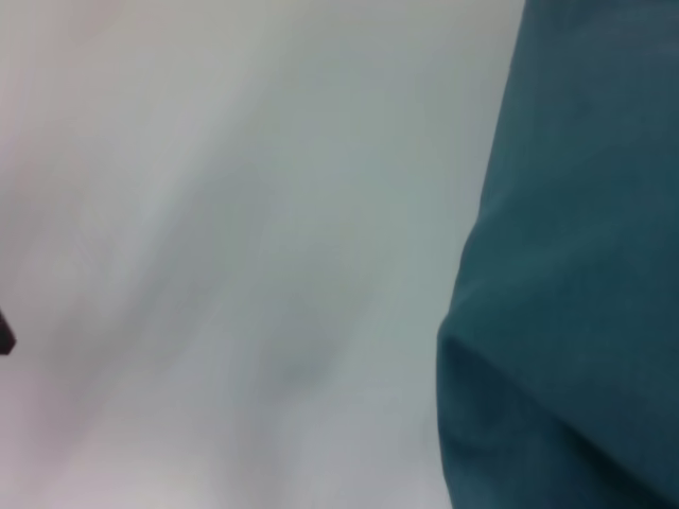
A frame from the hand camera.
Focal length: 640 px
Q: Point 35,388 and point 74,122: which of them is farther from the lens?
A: Out of point 35,388 and point 74,122, the one further from the camera is point 74,122.
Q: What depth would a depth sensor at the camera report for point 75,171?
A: The depth of point 75,171 is 34.6 cm.
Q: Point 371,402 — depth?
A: Point 371,402 has a depth from the camera of 23.9 cm.
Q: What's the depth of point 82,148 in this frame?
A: Judging by eye, point 82,148 is 35.1 cm from the camera.
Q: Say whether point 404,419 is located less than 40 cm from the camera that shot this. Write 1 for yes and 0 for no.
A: 1
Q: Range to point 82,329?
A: The distance between the lens and point 82,329 is 30.3 cm.
